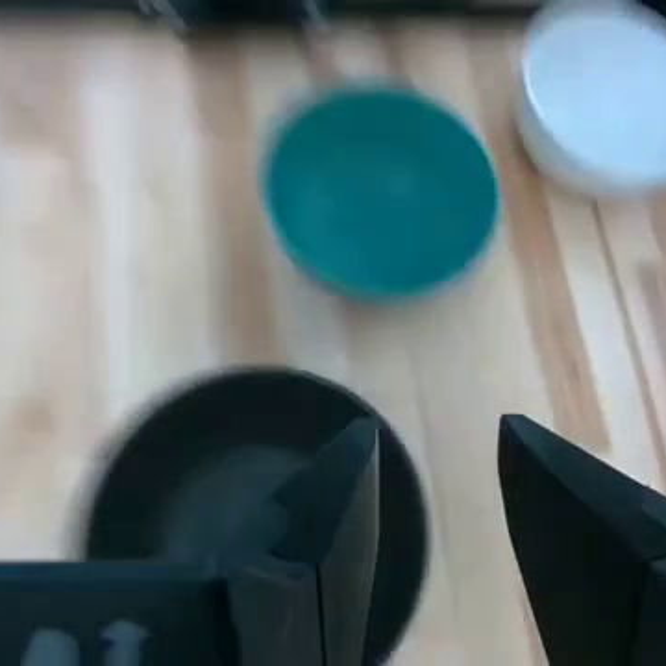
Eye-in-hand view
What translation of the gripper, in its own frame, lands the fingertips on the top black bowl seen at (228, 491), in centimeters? left 9.3 centimeters, down 13.1 centimeters, forward 17.7 centimeters
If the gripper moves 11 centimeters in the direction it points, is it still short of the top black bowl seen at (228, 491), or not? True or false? true
